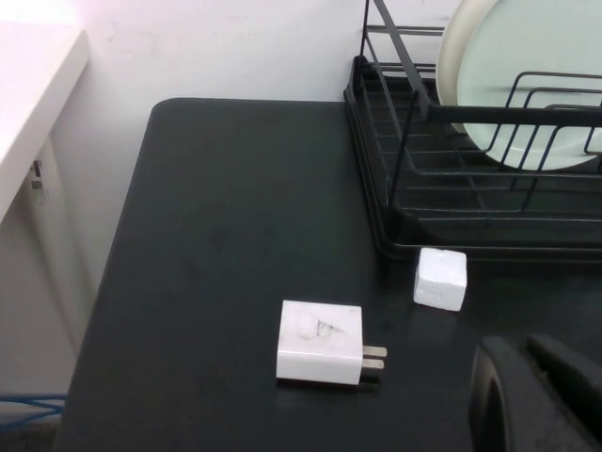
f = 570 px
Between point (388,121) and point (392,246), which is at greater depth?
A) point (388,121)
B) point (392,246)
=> A) point (388,121)
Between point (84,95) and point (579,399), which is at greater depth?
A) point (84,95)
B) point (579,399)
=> A) point (84,95)
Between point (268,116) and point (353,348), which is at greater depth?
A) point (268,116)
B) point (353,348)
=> A) point (268,116)
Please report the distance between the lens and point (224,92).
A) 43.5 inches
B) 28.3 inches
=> B) 28.3 inches
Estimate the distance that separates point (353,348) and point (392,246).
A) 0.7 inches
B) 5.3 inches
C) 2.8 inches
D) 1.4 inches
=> B) 5.3 inches
